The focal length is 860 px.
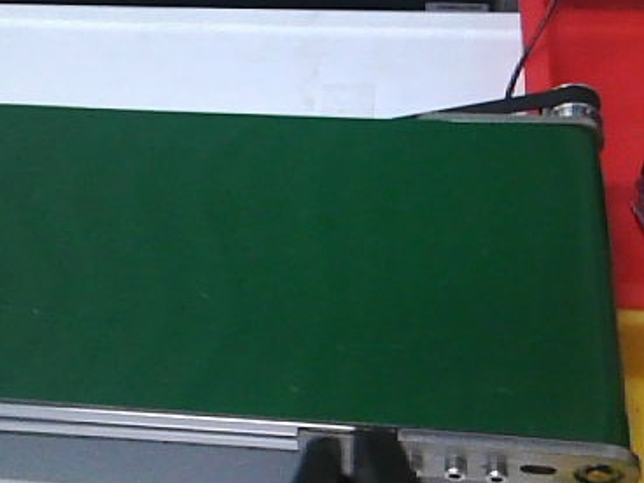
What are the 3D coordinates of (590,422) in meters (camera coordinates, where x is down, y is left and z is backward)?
(0.060, -0.089, -0.284)

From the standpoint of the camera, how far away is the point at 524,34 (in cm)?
47.0

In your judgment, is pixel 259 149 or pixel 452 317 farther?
pixel 259 149

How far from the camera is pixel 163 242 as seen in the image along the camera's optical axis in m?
0.346

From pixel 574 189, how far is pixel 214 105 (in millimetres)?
229

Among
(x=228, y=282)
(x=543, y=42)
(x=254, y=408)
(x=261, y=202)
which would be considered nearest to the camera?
(x=254, y=408)

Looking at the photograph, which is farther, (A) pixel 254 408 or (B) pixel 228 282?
(B) pixel 228 282

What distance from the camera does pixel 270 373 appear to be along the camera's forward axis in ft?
0.999

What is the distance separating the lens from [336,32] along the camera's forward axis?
0.529 metres

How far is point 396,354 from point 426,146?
0.103 metres

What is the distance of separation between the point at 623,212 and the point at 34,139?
0.281 m

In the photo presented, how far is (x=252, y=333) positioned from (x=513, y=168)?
129 millimetres

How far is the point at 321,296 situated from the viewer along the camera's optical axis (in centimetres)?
32.3

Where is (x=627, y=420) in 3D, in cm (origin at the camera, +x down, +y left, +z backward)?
(6.1, -10.3, -28.8)

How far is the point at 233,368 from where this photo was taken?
307 millimetres

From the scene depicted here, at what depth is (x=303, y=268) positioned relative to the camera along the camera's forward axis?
13.08 inches

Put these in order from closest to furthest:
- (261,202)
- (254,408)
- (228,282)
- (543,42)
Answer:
(254,408) < (228,282) < (261,202) < (543,42)

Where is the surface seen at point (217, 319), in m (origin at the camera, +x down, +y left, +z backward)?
(0.029, 0.039, -0.321)

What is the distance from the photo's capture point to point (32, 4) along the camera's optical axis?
0.576 meters

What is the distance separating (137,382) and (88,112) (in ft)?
0.472

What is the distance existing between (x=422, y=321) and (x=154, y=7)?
1.088 ft

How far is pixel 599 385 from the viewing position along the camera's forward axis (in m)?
0.292
